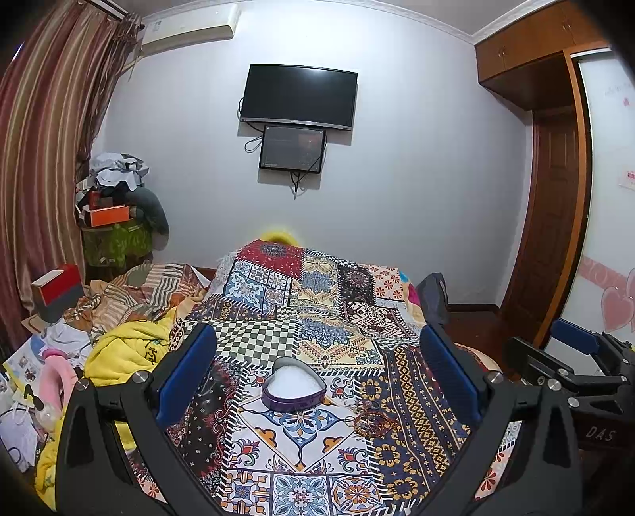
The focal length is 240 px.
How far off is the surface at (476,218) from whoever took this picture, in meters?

1.682

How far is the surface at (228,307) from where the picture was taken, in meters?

0.655

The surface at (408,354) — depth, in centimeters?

46.1

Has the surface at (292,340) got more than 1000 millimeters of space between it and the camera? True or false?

false

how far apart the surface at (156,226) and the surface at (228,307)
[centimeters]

131.9

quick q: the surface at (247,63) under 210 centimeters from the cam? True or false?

true

